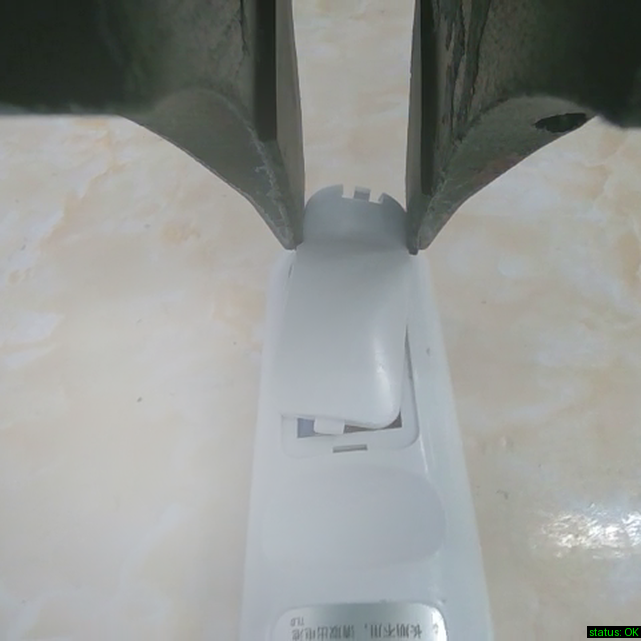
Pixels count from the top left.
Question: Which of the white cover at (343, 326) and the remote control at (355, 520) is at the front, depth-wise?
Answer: the remote control

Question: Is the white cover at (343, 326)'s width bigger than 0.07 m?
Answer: no

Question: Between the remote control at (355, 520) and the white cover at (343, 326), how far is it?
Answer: 0.041 m

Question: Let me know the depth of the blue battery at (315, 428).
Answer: 0.117 m

